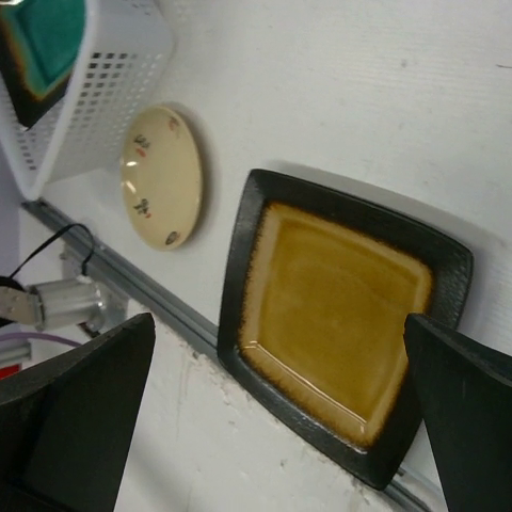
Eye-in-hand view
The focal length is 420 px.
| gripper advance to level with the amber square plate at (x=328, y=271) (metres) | 0.124 |
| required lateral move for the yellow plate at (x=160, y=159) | left |
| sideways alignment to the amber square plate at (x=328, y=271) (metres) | right by 0.038 |
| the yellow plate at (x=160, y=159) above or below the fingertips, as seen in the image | above |
